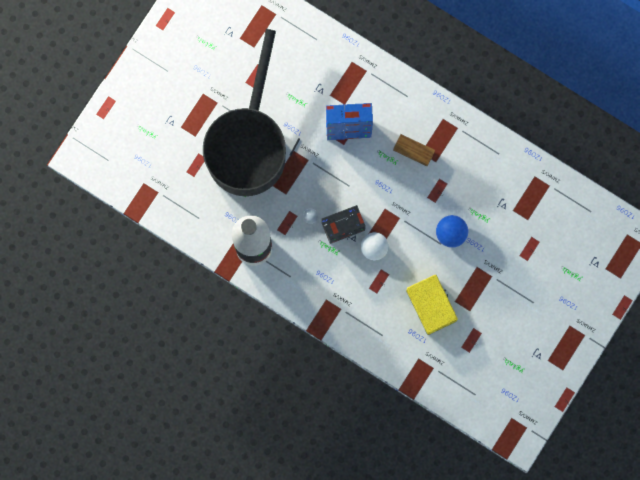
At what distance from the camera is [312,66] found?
4.393 m

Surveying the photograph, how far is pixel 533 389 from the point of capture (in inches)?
169.21

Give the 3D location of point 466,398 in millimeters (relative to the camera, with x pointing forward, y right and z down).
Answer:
(4296, 300, 324)

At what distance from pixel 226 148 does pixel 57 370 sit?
92.3 centimetres

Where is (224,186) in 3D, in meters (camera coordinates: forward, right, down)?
(4.283, -0.195, -0.109)

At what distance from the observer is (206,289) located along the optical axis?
5.034 m

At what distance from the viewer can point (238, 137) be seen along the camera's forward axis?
436.8cm

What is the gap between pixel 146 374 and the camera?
5.006 m

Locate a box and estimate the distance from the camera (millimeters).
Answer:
[349,121], 4197 millimeters

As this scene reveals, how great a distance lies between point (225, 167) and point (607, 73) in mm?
977

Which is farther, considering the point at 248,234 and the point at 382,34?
the point at 382,34

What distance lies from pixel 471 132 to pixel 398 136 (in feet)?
0.499

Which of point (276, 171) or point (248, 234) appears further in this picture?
point (276, 171)

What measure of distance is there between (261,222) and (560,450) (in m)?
1.205

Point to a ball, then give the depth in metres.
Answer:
(452, 231), 4.277 metres

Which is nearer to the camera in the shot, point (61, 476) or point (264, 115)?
point (264, 115)

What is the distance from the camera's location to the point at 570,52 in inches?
189.14

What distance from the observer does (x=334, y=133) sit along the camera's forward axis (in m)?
4.301

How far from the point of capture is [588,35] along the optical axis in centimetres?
459.8
